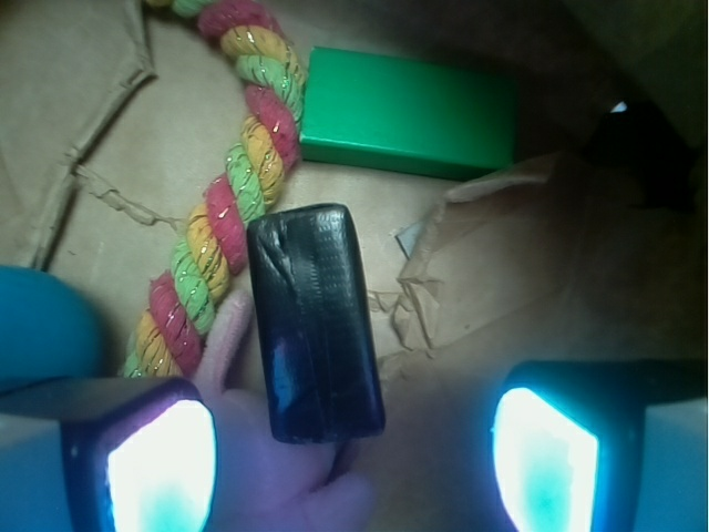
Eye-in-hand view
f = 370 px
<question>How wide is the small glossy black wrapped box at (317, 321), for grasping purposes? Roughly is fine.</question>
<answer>0.02 m</answer>
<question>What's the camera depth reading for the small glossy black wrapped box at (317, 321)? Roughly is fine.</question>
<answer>0.07 m</answer>
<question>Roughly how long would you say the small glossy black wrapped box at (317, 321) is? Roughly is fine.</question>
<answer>0.05 m</answer>
